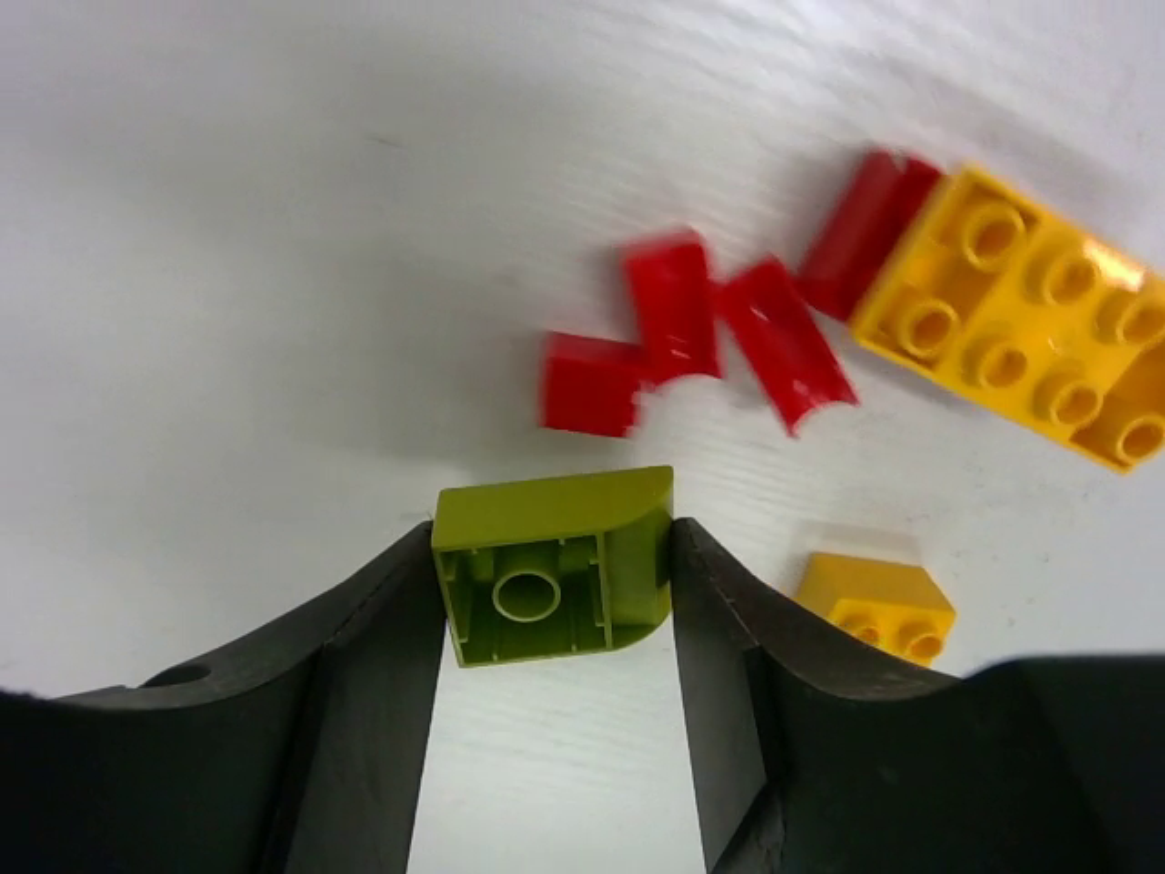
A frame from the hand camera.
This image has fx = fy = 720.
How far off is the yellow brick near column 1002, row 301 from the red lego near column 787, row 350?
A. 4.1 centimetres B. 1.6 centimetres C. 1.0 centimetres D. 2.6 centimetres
A
